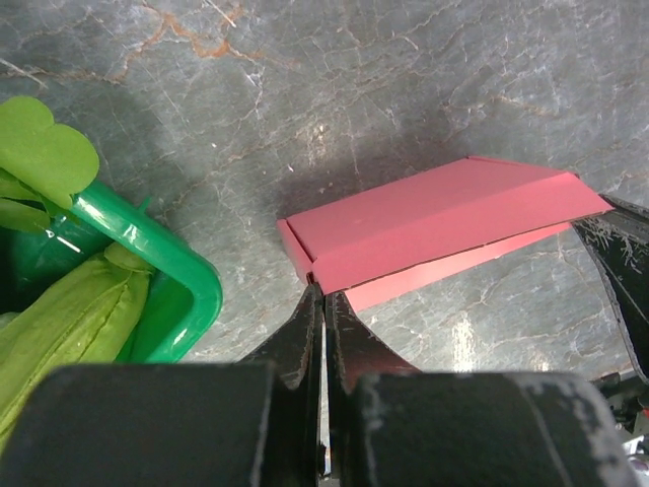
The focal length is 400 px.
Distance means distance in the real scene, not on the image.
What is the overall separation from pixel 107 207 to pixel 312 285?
0.08m

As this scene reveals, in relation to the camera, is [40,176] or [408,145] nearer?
[40,176]

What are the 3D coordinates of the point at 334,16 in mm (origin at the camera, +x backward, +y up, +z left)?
(-199, 115, -2)

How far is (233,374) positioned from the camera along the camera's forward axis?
0.105 ft

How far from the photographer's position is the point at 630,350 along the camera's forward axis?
0.17 metres

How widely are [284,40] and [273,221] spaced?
3.69 inches

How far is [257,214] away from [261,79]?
2.76 inches

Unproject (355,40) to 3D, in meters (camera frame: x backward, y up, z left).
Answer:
(-0.205, 0.106, -0.013)

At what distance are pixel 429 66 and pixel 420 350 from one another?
188mm

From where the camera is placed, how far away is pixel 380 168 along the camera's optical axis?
0.23m

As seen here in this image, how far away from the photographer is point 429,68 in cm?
22.1

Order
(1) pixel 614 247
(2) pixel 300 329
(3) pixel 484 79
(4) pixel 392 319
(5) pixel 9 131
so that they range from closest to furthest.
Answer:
(2) pixel 300 329 < (5) pixel 9 131 < (1) pixel 614 247 < (3) pixel 484 79 < (4) pixel 392 319

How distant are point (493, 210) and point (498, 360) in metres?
0.19

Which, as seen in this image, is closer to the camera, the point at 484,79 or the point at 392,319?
the point at 484,79

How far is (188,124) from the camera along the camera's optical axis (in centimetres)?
19.7

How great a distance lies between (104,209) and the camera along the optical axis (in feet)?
0.46

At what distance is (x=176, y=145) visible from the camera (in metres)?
0.20

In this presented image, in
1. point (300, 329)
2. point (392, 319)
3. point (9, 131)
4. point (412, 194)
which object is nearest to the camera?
point (300, 329)

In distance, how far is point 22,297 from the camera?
0.20 m

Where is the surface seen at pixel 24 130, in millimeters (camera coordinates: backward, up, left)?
(-124, 36, 97)

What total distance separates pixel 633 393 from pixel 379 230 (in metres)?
0.35

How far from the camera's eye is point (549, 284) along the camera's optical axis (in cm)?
30.0

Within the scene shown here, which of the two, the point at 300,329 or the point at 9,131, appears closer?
the point at 300,329
